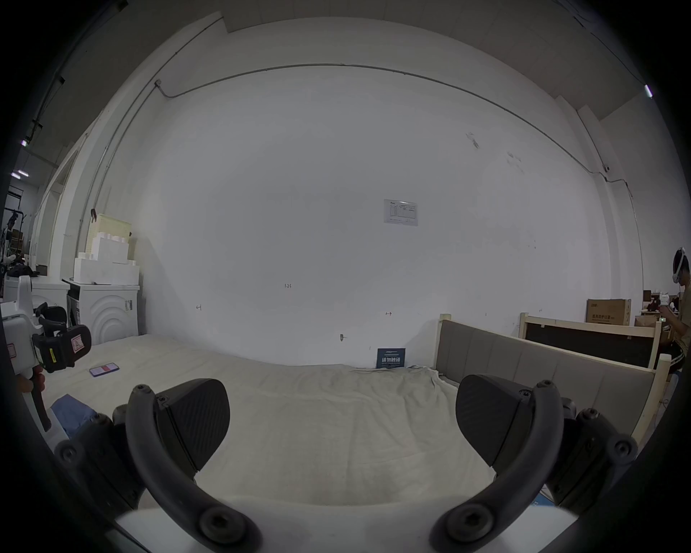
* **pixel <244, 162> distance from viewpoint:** 1.21 m
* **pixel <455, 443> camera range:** 0.41 m
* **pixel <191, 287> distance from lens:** 1.15 m
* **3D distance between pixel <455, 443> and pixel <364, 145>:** 1.66 m
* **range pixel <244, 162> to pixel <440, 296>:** 1.64 m
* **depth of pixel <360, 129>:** 1.26 m
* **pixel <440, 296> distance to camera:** 1.22 m
